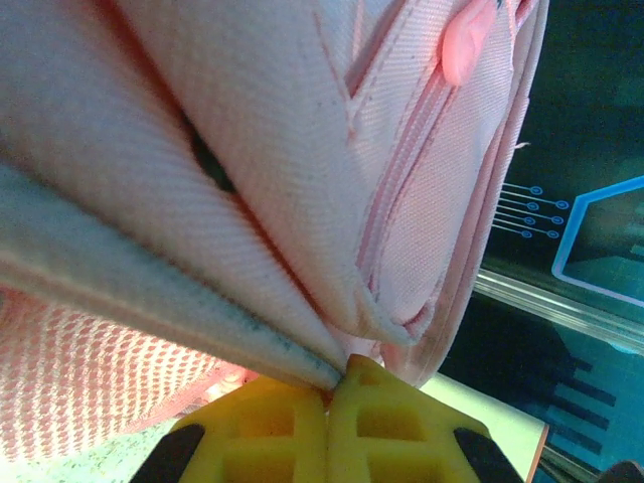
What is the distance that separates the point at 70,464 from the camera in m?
0.184

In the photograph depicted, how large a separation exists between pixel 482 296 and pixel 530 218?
9.57 inches

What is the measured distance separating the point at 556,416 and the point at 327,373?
77.3cm

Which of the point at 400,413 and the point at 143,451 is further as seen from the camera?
the point at 143,451

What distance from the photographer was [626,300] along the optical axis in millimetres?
665

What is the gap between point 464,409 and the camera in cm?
48.7

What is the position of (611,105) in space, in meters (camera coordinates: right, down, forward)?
(0.333, -0.156, 0.445)

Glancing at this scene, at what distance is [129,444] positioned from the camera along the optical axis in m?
0.210

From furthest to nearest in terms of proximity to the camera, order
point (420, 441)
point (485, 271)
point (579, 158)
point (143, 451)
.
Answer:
point (485, 271) → point (579, 158) → point (143, 451) → point (420, 441)

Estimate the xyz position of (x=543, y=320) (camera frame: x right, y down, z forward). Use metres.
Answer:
(0.439, 0.157, 0.769)

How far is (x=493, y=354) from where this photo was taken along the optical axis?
0.759m

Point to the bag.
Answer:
[251,152]

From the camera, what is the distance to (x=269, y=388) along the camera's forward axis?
0.247 feet

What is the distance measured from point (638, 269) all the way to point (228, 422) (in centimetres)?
74.0

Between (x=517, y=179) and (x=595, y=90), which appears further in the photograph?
(x=517, y=179)

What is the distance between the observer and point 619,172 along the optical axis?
19.78 inches

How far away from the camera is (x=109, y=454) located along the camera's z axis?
7.89 inches
